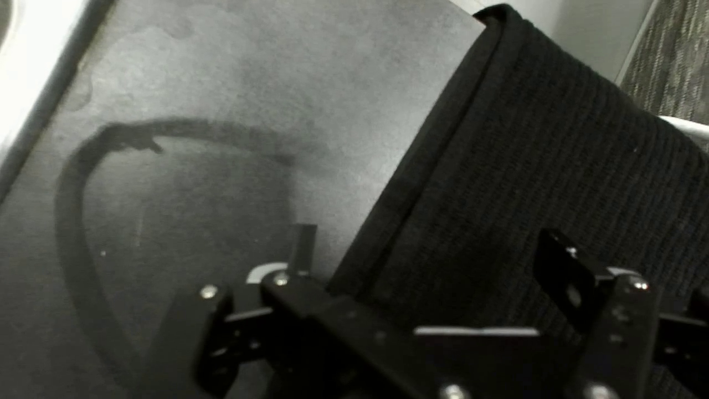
Quick one: depth of the spot at (x=20, y=43) (mm)?
Answer:
146 millimetres
Estimate the distance between the camera and the black ribbed cloth at (x=532, y=144). Measure in mm.
Answer:
180 millimetres
Tell me which of the spot at (x=157, y=250) and the spot at (x=618, y=297) sits nearer to the lens.
Answer:
the spot at (x=618, y=297)
How far does the camera sit from the spot at (x=178, y=143) (mm)?
Answer:
159 millimetres
The spot at (x=360, y=215) is it farther from camera than the spot at (x=163, y=359)?
Answer:
yep
distance camera the spot at (x=550, y=233)
Measure in mm.
Answer:
153 millimetres
How far is it from the black ribbed cloth at (x=532, y=144) over to the spot at (x=360, y=215) (mm)?
Answer:
82 millimetres
